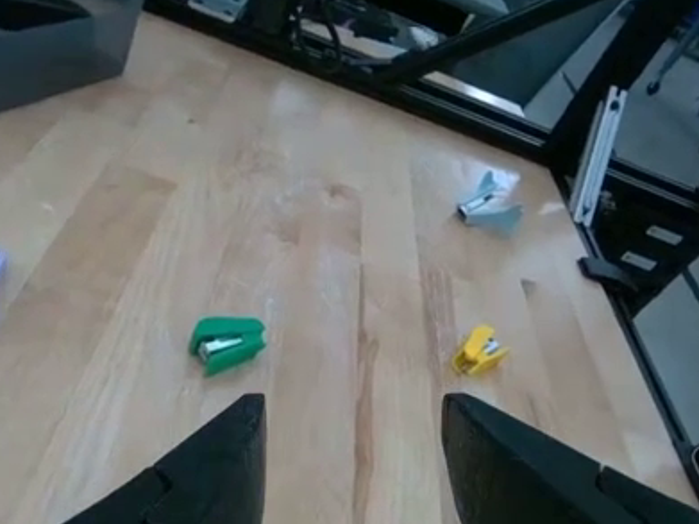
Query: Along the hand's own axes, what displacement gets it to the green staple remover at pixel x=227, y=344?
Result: Left 48 millimetres, down 63 millimetres, forward 180 millimetres
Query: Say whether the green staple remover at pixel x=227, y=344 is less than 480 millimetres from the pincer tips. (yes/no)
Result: Yes
